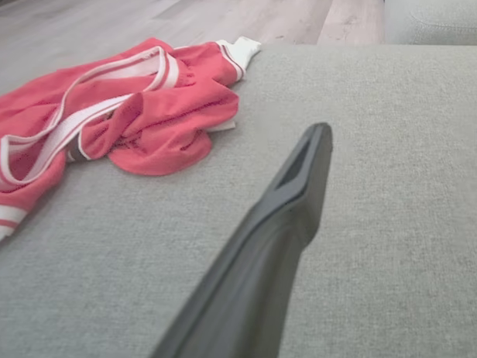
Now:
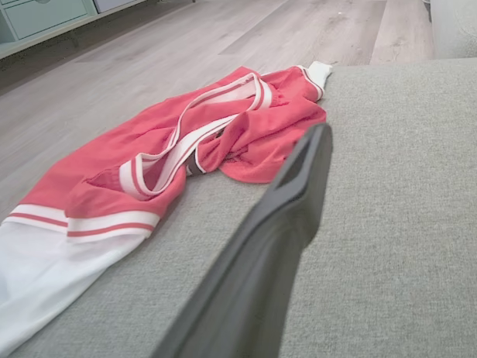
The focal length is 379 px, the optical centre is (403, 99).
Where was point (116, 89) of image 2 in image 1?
[30, 50]
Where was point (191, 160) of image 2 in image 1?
[73, 144]
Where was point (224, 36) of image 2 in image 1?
out of view
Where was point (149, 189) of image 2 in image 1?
[17, 178]
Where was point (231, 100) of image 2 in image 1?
[130, 76]
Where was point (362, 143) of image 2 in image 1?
[277, 134]
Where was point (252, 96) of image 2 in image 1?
[154, 73]
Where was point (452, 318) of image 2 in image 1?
[347, 339]
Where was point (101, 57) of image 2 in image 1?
[16, 13]
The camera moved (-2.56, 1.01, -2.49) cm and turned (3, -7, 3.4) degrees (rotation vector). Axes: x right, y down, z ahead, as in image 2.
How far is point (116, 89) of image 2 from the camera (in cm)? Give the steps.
In image 1: (30, 50)
Lens distortion: too large to triangulate
Depth ≈ 147.5 cm
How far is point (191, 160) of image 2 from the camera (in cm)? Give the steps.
In image 1: (73, 144)
Lens distortion: too large to triangulate
Depth ≈ 33.1 cm
